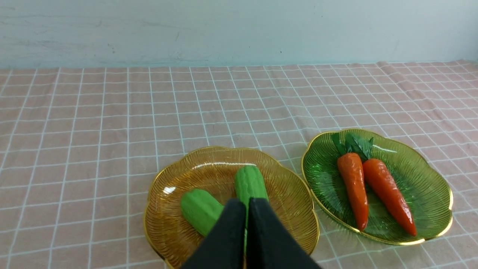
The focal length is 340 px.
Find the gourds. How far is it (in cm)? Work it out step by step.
Pixel: (199, 209)
Edge pixels: (188, 222), (212, 195)
Size in the image = √((212 - 188)² + (222 - 195)²) = 36 px
True size ≈ 4.9 cm
Depth = focal length · true size / size in the image = 340 · 4.9 / 36 = 46.3 cm
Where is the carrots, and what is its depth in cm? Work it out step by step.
Pixel: (353, 187)
Edge pixels: (344, 183), (363, 178)
Size in the image = √((363 - 344)² + (183 - 178)²) = 20 px
True size ≈ 3.1 cm
Depth = focal length · true size / size in the image = 340 · 3.1 / 20 = 52.7 cm
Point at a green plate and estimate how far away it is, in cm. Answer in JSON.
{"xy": [426, 182], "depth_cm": 58.9}
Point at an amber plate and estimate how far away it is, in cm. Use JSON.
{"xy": [291, 209], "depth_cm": 52.9}
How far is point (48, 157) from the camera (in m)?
0.562
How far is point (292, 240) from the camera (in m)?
0.085
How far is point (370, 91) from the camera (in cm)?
84.4
